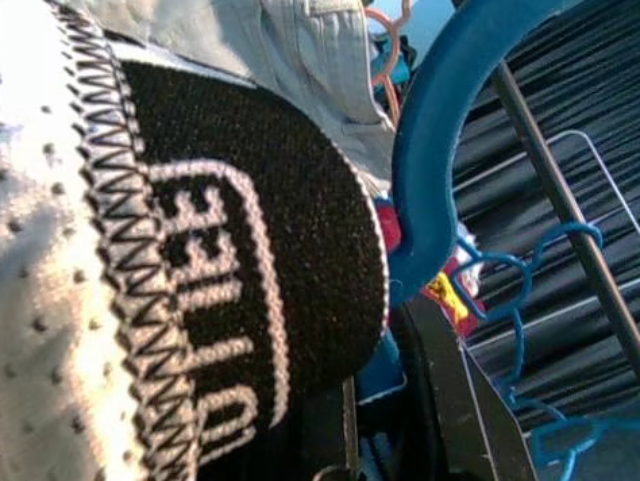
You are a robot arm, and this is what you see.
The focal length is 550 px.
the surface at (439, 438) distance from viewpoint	6.4 centimetres
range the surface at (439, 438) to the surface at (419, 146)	3.4 centimetres
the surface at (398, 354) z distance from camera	7.2 centimetres
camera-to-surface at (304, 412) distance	6.3 centimetres
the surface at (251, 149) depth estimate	6.3 centimetres
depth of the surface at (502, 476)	6.3 centimetres
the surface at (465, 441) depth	6.4 centimetres
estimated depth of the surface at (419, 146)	6.3 centimetres
